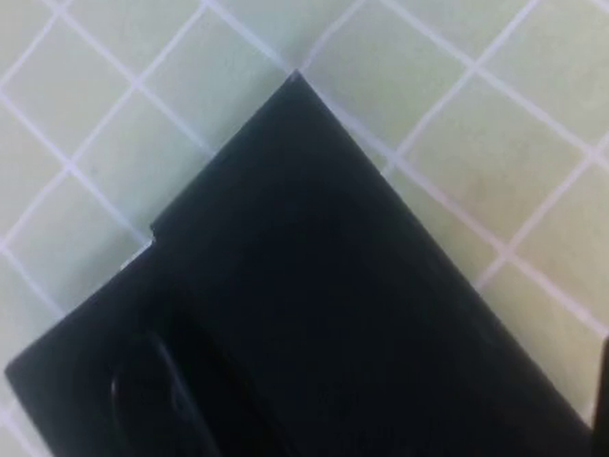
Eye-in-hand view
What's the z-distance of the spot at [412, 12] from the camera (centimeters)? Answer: 30.3 cm
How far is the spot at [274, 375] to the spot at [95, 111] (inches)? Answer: 6.0 in
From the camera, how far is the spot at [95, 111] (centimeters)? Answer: 33.9 cm
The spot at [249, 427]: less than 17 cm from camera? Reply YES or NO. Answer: NO
